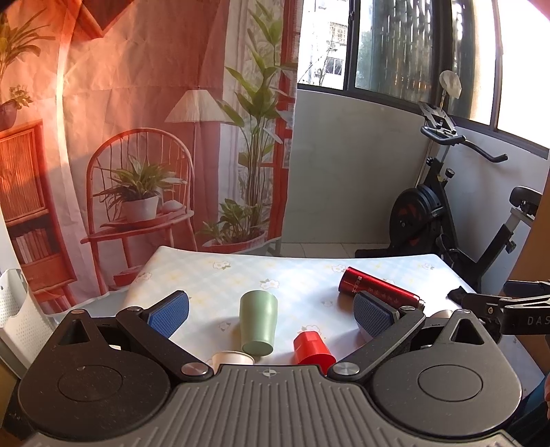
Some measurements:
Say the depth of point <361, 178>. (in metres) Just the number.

1.511

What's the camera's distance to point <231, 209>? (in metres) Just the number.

1.085

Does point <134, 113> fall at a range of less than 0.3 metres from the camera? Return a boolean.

False

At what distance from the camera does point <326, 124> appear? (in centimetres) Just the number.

133.8

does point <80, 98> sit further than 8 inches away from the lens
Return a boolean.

True

